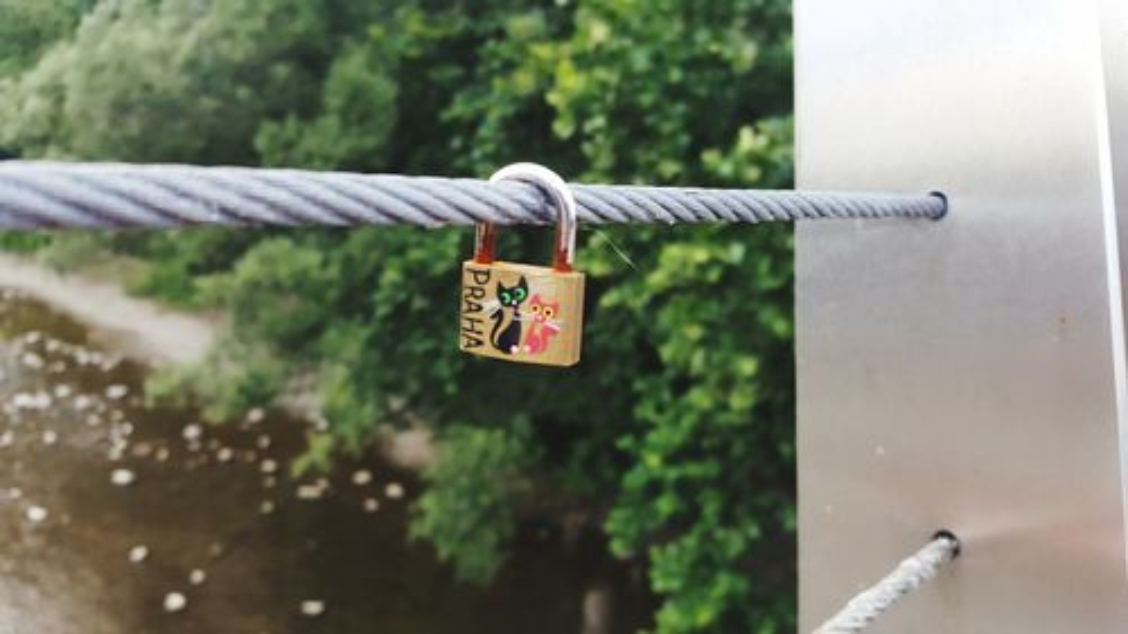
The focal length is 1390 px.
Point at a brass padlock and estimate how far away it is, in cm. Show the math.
Pixel: (524, 289)
Edges: (517, 362), (540, 165)
Size in pixels = sqrt((540 - 517)^2 + (362 - 165)^2) = 198 px
Physical size: about 6.6 cm
Depth = focal length * physical size / size in pixels = 1390 * 6.6 / 198 = 46.3 cm
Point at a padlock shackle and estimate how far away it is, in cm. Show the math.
Pixel: (558, 201)
Edges: (488, 262), (565, 183)
Size in pixels = sqrt((565 - 488)^2 + (262 - 183)^2) = 110 px
Physical size: about 3.4 cm
Depth = focal length * physical size / size in pixels = 1390 * 3.4 / 110 = 43.0 cm
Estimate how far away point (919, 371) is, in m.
0.61
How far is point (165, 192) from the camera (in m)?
0.35
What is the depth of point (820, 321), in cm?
65.5
